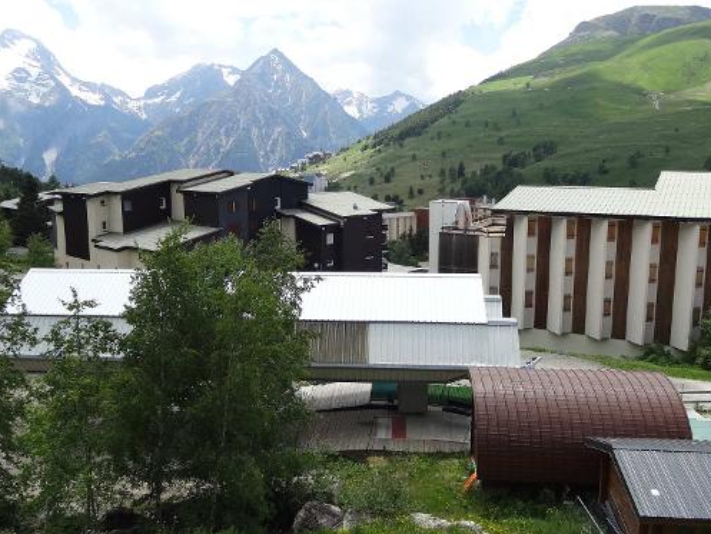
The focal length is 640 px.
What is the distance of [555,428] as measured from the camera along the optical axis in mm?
22520

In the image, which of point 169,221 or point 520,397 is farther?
point 169,221

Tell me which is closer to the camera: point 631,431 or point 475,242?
point 631,431

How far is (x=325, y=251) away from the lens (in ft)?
226

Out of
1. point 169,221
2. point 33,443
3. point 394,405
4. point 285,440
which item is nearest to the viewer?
point 33,443

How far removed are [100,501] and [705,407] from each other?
3007 centimetres

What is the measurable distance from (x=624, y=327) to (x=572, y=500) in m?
33.3

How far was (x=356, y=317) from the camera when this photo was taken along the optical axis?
31.1 metres

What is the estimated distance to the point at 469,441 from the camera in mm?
27363

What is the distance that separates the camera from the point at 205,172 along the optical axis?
2896 inches

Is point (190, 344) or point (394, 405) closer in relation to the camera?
point (190, 344)

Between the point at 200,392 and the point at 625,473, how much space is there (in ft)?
39.6

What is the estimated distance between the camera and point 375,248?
241 feet

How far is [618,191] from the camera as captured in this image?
55377 millimetres

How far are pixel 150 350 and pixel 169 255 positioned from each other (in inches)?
106

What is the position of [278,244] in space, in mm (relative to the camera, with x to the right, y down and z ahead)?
(-2740, -814, 22747)

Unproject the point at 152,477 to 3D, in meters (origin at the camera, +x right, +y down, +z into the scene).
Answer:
(-5.79, 5.98, 18.43)

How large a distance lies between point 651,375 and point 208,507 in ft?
56.5

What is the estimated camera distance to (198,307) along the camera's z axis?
59.3 feet

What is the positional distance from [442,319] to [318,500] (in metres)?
12.7

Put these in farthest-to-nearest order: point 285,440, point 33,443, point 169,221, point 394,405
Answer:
point 169,221 > point 394,405 > point 285,440 > point 33,443

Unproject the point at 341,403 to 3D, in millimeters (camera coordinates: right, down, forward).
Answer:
(-767, 7192, 34285)

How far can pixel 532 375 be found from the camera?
24.9m
